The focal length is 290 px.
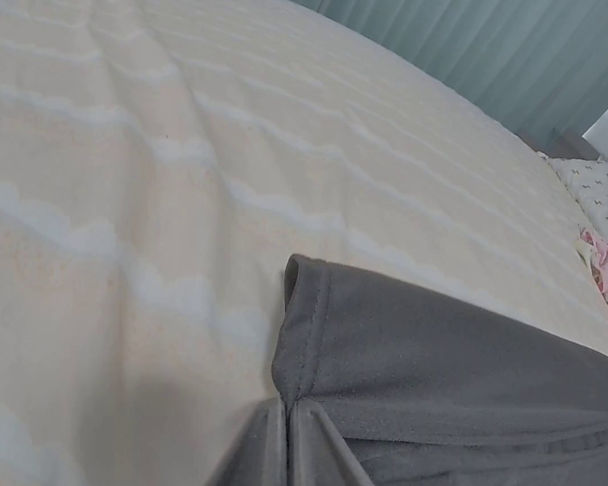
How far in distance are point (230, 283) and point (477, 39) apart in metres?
1.691

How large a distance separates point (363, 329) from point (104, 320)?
0.101 meters

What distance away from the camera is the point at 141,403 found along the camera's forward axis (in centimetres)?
7.9

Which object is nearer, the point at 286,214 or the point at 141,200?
the point at 141,200

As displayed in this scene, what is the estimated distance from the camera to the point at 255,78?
0.264 m

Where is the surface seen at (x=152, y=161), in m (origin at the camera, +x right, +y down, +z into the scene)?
(-0.079, -0.043, 0.140)

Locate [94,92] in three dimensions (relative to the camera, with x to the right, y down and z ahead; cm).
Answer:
(-13.7, -10.1, 15.5)

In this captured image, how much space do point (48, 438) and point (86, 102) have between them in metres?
0.182

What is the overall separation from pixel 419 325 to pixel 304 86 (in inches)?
10.91

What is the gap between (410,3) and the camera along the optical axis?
1092mm

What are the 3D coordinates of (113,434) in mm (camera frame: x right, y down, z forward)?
(-58, 58, 69)

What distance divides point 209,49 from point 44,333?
0.313 metres

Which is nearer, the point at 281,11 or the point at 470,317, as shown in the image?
the point at 470,317

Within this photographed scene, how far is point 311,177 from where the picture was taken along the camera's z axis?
0.633 ft

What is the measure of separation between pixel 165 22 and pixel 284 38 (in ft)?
0.676

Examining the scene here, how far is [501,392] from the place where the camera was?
142 millimetres

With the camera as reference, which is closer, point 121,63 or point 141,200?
point 141,200

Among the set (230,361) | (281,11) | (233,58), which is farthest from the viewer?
(281,11)

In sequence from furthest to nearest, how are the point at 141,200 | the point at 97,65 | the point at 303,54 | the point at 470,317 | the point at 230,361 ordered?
the point at 303,54 → the point at 97,65 → the point at 470,317 → the point at 141,200 → the point at 230,361

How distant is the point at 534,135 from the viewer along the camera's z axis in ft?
4.863

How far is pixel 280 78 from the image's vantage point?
0.957 feet

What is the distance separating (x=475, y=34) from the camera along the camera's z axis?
1137 mm

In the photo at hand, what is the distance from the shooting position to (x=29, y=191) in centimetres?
10.0
